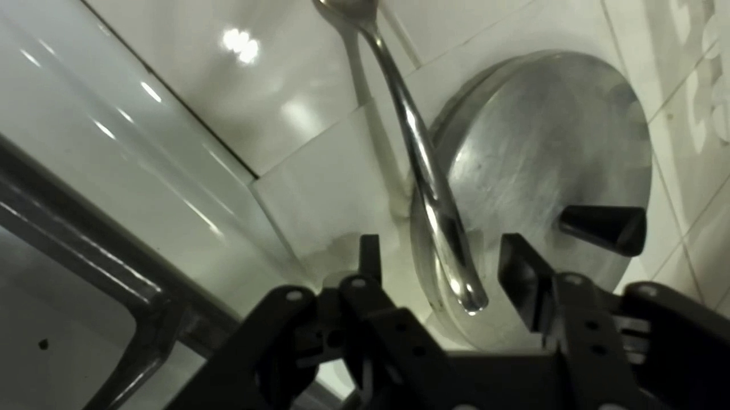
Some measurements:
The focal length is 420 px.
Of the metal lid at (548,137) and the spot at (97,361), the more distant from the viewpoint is the metal lid at (548,137).
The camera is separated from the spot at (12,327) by 0.144 m.
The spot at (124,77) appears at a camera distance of 0.128 m.
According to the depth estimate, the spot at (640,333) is 0.114 m from the camera.
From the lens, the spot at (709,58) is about 0.276 m away.
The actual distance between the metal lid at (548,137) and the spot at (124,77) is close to 0.169 m.
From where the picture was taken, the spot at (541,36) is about 0.204 m away.
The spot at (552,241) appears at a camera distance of 0.204 m.
